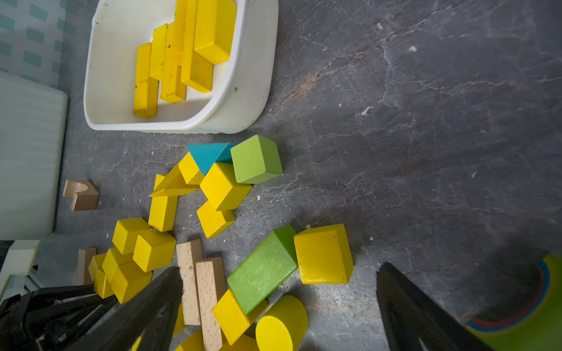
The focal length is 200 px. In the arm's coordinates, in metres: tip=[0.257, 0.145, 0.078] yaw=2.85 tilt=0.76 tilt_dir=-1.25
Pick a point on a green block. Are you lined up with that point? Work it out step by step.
Green block: pixel (270, 263)
Where the gripper would land if lowered vertically: (306, 259)
Gap right in the picture ≈ -0.028 m
Gap up in the picture ≈ -0.006 m
Picture right, in the arm's axes = (cos(yaw), sin(yaw)) = (cos(2.85), sin(2.85)) = (-0.958, 0.287)
Picture up, in the arm's axes = (-sin(yaw), cos(yaw)) = (-0.287, -0.958)
Move = gap right × picture right + gap up × picture up = -0.028 × (-0.958, 0.287) + (-0.006) × (-0.287, -0.958) = (0.029, -0.002) m
Target = tip + move = (0.257, 0.145) + (0.029, -0.002) = (0.286, 0.143) m
Distance to move = √(0.029² + (-0.002)²) = 0.029 m
Lined up (within 0.02 m)? 0.029 ≥ 0.02, so no
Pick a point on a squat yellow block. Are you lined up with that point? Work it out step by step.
Squat yellow block: pixel (225, 193)
Where the gripper would land if lowered vertically: (306, 259)
Gap right in the picture ≈ -0.071 m
Gap up in the picture ≈ 0.041 m
Picture right, in the arm's axes = (cos(yaw), sin(yaw)) = (cos(2.85), sin(2.85)) = (-0.958, 0.287)
Picture up, in the arm's axes = (-sin(yaw), cos(yaw)) = (-0.287, -0.958)
Move = gap right × picture right + gap up × picture up = -0.071 × (-0.958, 0.287) + 0.041 × (-0.287, -0.958) = (0.056, -0.060) m
Target = tip + move = (0.257, 0.145) + (0.056, -0.060) = (0.313, 0.085) m
Distance to move = √(0.056² + (-0.060)²) = 0.082 m
Lined up (within 0.02 m)? 0.082 ≥ 0.02, so no
